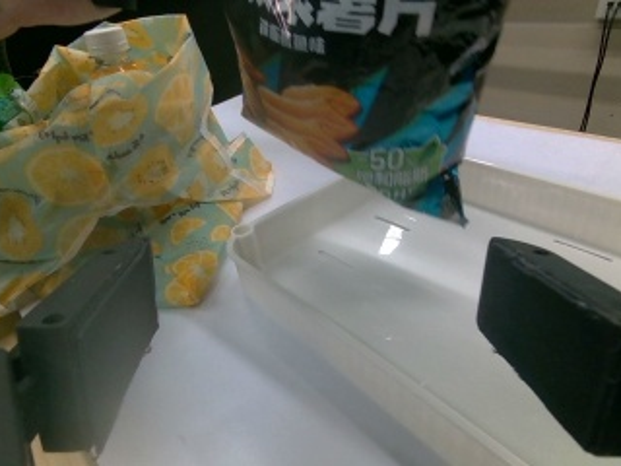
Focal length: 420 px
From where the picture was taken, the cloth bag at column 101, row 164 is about 27 cm away.
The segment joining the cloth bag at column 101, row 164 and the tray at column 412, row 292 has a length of 22 cm.
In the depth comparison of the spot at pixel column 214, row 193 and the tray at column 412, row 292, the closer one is the tray at column 412, row 292.
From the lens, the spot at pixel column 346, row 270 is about 30 cm away.
